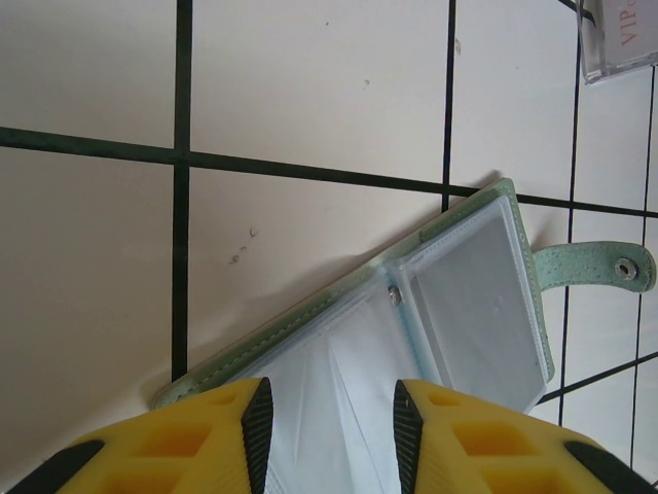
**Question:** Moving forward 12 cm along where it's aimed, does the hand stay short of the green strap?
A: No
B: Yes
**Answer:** A: No

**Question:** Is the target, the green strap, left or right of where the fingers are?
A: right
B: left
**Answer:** A: right

